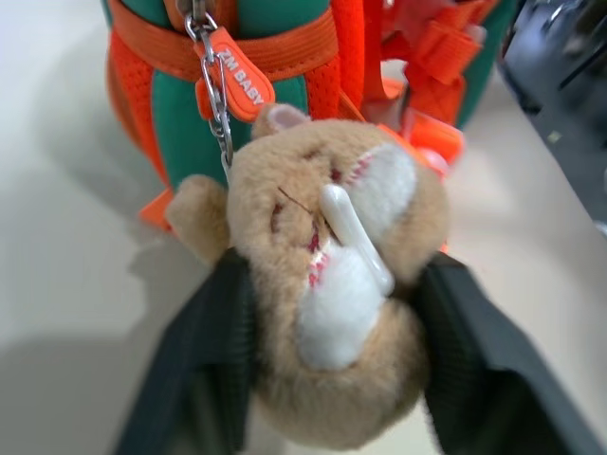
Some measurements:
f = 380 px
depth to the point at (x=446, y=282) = 7.4 centimetres
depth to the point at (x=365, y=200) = 8.4 centimetres
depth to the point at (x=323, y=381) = 7.0 centimetres
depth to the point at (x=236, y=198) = 8.5 centimetres
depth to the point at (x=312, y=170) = 8.7 centimetres
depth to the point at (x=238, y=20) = 11.4 centimetres
